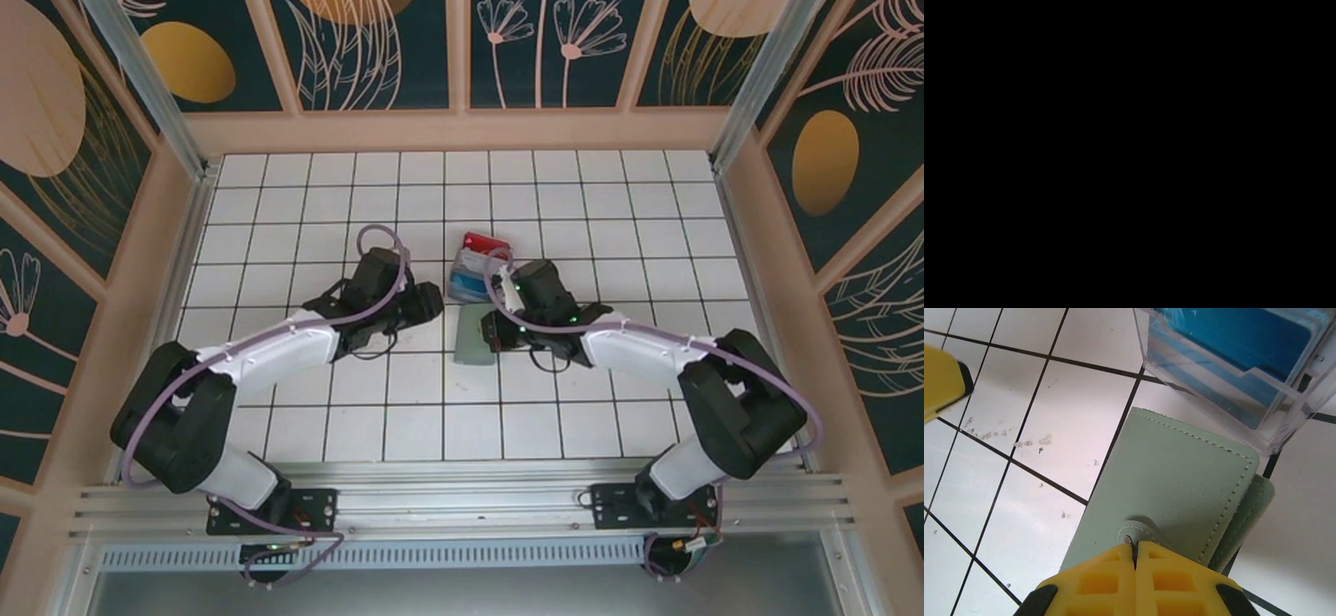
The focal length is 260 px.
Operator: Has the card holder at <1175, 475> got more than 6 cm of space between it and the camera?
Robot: Yes.
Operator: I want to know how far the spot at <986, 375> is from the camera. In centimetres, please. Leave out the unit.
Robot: 27.2
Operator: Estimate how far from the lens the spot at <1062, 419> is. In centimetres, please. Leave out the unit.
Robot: 21.1
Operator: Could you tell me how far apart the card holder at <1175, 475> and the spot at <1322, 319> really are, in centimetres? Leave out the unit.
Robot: 7.4
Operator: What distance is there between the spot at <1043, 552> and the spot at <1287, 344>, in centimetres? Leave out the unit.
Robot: 20.2
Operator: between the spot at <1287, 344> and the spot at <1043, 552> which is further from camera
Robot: spot at <1043, 552>
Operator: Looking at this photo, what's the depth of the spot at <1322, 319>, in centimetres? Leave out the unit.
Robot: 8.8
